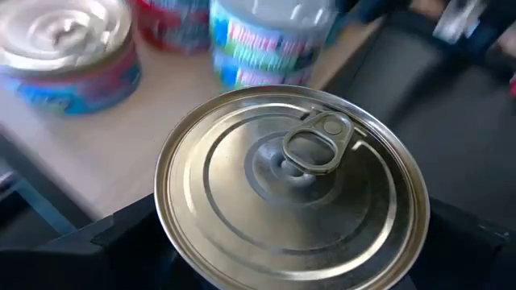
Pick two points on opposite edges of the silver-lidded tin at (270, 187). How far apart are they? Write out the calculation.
Real size ≈ 8.1 cm
Edge pixels: (155, 187), (425, 187)
Size in the image = 425 - 155 = 270 px
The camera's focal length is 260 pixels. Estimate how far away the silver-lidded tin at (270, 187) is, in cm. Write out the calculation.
Distance from the camera = focal length · real size / size in the image = 260 · 8.1 / 270 = 7.8 cm
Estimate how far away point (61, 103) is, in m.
0.153
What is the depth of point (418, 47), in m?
0.536
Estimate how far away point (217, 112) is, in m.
0.091
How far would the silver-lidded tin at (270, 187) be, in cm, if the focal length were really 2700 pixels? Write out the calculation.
Distance from the camera = focal length · real size / size in the image = 2700 · 8.1 / 270 = 81.0 cm
